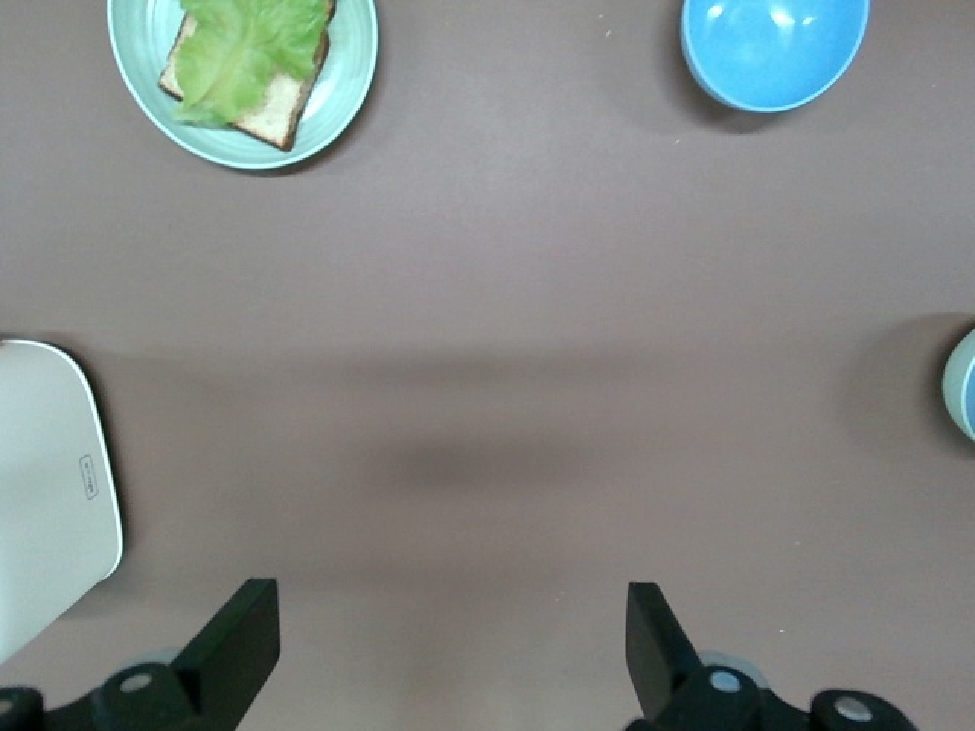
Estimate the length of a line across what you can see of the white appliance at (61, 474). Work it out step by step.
Physical size ~ 21.3 cm
Edges: (61, 351), (61, 612)
Apparent size = 612 - 351 = 261 px
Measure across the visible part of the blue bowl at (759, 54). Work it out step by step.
Physical size ~ 12.2 cm
Edges: (684, 56), (853, 56)
Apparent size = 853 - 684 = 169 px
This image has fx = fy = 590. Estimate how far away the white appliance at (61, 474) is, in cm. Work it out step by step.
Depth = focal length * physical size / apparent size = 590 * 21.3 / 261 = 48.1 cm
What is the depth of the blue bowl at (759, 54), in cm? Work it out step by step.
Depth = focal length * physical size / apparent size = 590 * 12.2 / 169 = 42.6 cm
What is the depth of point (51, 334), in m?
0.508
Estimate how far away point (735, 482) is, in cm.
55.3
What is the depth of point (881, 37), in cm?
46.9
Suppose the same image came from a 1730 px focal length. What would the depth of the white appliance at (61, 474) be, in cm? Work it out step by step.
Depth = focal length * physical size / apparent size = 1730 * 21.3 / 261 = 141.2 cm
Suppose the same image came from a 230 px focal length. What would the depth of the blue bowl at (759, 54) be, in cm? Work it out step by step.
Depth = focal length * physical size / apparent size = 230 * 12.2 / 169 = 16.6 cm
